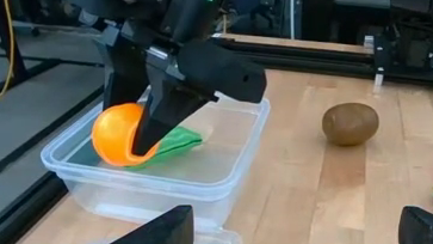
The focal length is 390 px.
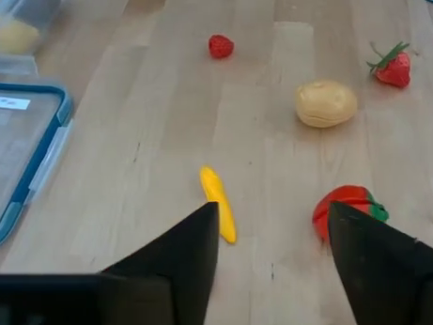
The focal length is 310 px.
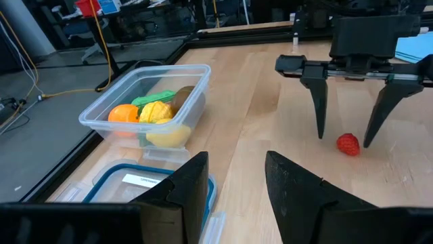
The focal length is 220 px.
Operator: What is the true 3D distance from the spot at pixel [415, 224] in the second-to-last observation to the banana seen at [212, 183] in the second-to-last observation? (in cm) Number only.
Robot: 15.9
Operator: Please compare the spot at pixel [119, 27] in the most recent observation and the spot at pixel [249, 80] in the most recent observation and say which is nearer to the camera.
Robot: spot at pixel [249, 80] in the most recent observation
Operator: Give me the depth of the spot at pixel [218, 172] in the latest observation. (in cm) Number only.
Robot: 28.0
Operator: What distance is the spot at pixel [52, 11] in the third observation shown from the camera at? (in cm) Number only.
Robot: 322.4
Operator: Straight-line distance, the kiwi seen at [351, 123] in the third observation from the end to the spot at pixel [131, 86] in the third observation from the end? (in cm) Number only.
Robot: 23.6
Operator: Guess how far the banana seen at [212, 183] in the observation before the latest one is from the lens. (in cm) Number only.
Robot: 24.1
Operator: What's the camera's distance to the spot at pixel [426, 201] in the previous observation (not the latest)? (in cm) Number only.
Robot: 22.8
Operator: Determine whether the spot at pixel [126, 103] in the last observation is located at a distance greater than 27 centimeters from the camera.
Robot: Yes.
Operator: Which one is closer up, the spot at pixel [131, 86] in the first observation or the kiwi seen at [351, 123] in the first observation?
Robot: spot at pixel [131, 86] in the first observation
